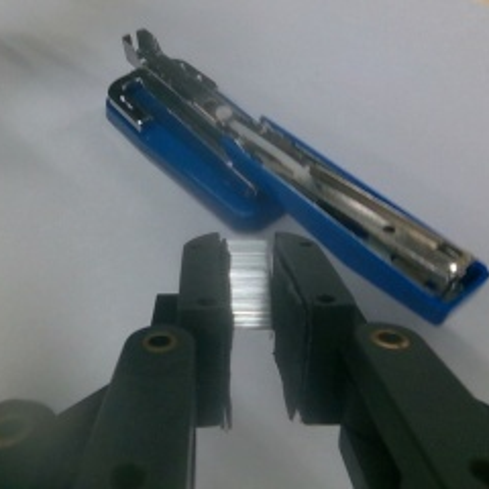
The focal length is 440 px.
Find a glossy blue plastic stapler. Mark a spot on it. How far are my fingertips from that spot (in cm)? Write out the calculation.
Where the fingertips would meet: pixel (242, 269), depth ≈ 11.2 cm
Glossy blue plastic stapler: pixel (259, 178), depth ≈ 18.8 cm
Forward = object depth - fingertip depth = 18.8 - 11.2 = 7.6 cm
Right of the fingertips ≈ 1.3 cm
Down from the fingertips ≈ -3.4 cm
Total distance = sqrt(forward^2 + right^2 + down^2) = sqrt(7.6^2 + 1.3^2 + (-3.4)^2) = 8.4 cm
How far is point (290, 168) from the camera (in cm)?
17.9
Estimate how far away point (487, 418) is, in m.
0.05
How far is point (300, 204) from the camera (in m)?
0.17
